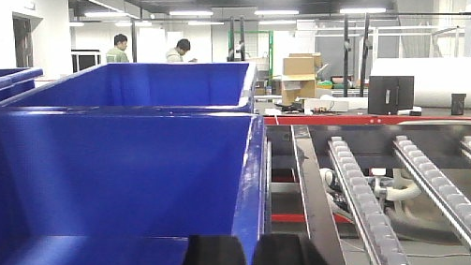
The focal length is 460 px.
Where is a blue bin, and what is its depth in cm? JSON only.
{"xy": [210, 86], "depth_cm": 102.1}
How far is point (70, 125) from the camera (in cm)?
59.0
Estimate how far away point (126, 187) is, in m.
0.612
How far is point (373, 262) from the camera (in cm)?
61.4
